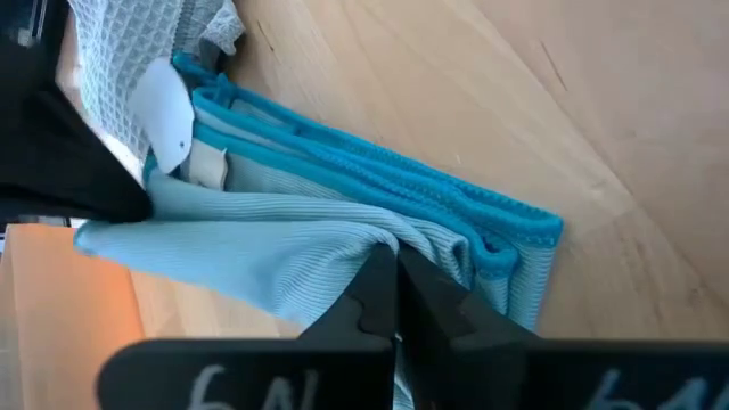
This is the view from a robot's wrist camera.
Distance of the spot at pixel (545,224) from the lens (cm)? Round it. 9 centimetres
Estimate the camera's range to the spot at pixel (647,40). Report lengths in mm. 80 millimetres
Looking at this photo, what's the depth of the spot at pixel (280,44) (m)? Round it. 0.16 metres
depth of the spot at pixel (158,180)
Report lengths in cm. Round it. 18 centimetres
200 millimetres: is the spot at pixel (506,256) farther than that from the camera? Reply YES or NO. NO
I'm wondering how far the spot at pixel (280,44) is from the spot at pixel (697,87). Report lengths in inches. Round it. 6 inches
